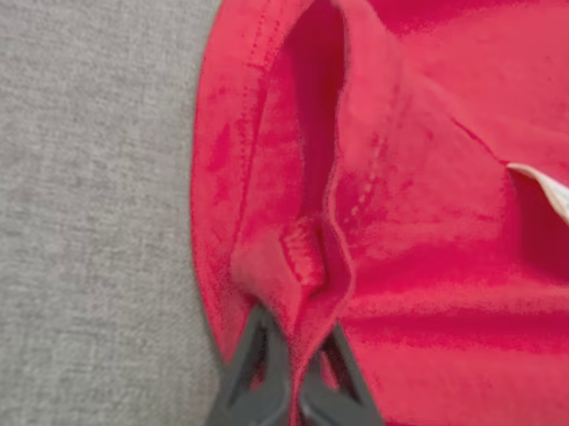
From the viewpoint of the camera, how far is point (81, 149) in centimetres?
12.3

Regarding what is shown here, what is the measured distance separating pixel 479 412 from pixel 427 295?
2.5cm

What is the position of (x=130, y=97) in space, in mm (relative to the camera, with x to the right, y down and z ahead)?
(-36, -27, 135)

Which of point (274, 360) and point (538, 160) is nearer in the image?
point (274, 360)

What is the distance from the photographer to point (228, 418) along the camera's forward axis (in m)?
0.073

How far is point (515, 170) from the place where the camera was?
0.139 m

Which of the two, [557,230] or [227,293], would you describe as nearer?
[227,293]

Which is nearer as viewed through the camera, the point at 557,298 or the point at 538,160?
the point at 557,298

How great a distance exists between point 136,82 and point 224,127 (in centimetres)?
2.5

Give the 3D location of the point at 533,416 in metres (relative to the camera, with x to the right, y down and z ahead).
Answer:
(0.051, 0.042, 0.113)

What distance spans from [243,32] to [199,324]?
0.271 feet

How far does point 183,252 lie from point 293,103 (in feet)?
0.149

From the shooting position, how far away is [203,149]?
0.129 meters

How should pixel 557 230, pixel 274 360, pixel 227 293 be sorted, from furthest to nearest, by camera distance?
pixel 557 230
pixel 227 293
pixel 274 360

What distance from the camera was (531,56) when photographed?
0.615 feet

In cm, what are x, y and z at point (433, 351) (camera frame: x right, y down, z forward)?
(3.0, 2.8, 11.3)

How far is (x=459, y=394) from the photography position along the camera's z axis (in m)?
0.111

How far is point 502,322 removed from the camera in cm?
11.8

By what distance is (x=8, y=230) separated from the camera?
4.25 inches

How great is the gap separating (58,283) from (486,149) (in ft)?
0.338

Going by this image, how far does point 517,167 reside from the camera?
139 mm

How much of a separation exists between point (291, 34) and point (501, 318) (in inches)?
3.36

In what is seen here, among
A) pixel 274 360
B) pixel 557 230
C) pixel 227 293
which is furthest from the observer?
pixel 557 230
